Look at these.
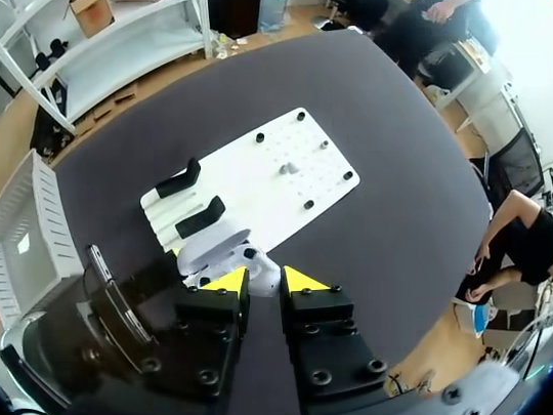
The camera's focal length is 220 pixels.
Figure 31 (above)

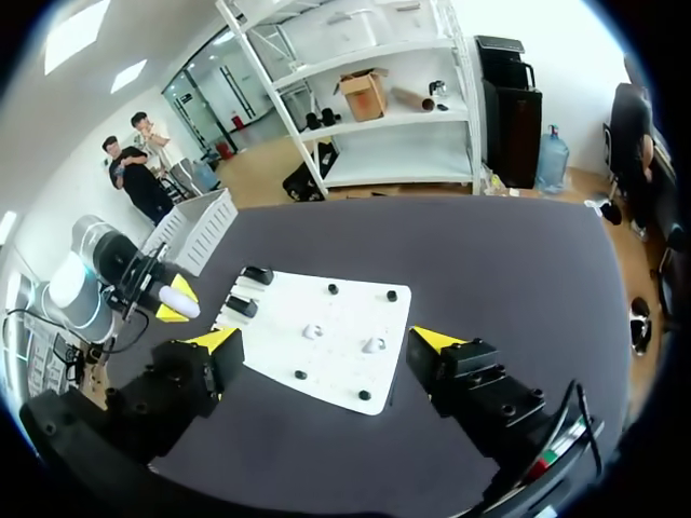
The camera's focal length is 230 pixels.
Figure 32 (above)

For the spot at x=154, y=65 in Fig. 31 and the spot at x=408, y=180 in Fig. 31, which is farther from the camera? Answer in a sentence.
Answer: The spot at x=154, y=65 in Fig. 31 is deeper.
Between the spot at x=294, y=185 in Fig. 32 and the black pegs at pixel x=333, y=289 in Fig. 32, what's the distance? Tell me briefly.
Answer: Looks like 64.1 inches.
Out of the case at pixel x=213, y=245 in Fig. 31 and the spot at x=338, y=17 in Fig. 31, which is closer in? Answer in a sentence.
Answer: The case at pixel x=213, y=245 in Fig. 31 is closer.
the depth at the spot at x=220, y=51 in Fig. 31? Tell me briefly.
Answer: About 46.7 inches.
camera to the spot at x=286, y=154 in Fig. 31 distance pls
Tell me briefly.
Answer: Depth: 12.4 inches.
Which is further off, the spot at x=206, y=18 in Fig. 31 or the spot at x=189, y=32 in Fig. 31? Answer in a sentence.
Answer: The farther one is the spot at x=189, y=32 in Fig. 31.
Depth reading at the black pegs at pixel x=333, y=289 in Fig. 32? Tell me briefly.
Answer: 12.0 inches or so.
